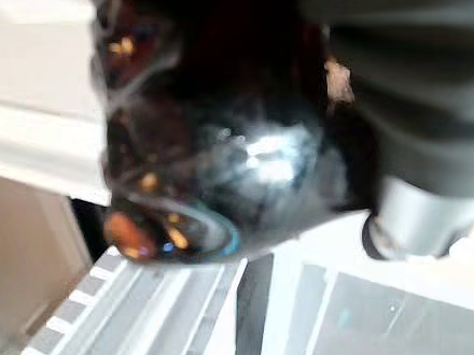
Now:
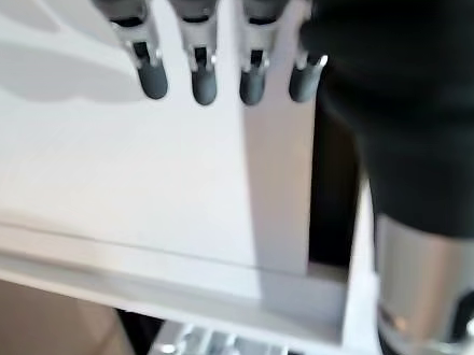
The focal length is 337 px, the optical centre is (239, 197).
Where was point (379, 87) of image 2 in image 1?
on the gripper
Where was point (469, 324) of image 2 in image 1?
on the gripper
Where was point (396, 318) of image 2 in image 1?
on the gripper
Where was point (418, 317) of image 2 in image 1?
on the gripper
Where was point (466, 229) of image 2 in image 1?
on the gripper
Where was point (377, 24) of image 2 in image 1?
on the gripper
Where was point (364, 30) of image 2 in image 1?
on the gripper
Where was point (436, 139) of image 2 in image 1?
on the gripper
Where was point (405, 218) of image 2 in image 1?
on the gripper
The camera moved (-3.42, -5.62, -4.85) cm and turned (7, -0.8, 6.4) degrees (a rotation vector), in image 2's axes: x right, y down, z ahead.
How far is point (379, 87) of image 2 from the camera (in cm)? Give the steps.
Match in image 1: it moves with the camera, so can't triangulate
Depth ≈ 5.3 cm
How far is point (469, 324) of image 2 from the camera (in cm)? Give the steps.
Match in image 1: it moves with the camera, so can't triangulate
Depth ≈ 6.7 cm
